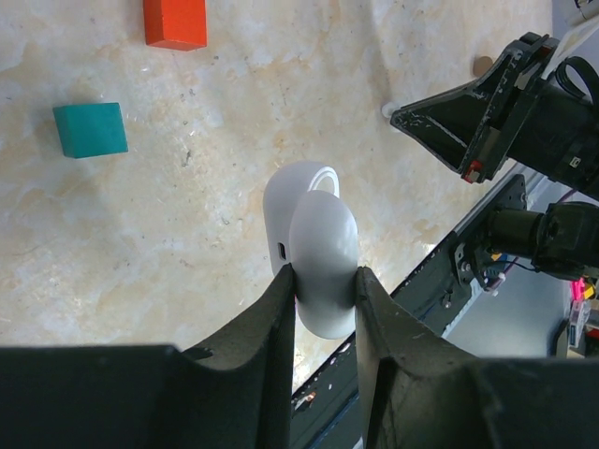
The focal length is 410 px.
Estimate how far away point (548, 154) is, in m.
0.274
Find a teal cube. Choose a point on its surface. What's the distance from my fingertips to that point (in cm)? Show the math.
Where the fingertips would meet: pixel (327, 277), depth ≈ 14.9 cm
Teal cube: pixel (91, 128), depth ≈ 19.6 cm
Ahead = object depth − fingertip depth = 19.6 − 14.9 = 4.7 cm
Right of the fingertips ≈ -11.5 cm
Down from the fingertips ≈ -6.6 cm
Distance = √(ahead² + right² + down²) = √(4.7² + (-11.5)² + (-6.6)²) = 14.1 cm
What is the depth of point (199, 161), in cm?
26.3
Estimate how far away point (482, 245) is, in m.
0.529
